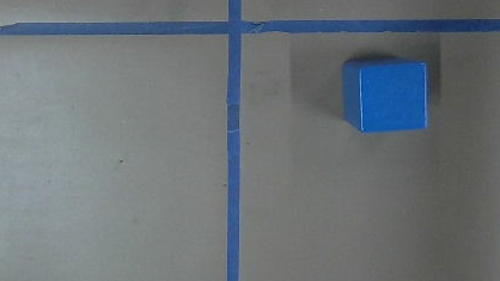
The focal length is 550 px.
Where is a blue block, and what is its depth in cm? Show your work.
Position in the image: (384, 90)
Endpoints: (343, 95), (427, 95)
Span in pixels = 427 - 343 = 84 px
Physical span ≈ 6.3 cm
Distance = focal length · physical span / span in pixels = 550 · 6.3 / 84 = 41.2 cm
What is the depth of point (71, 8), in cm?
44.1
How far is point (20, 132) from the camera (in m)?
0.46
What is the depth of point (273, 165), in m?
0.46
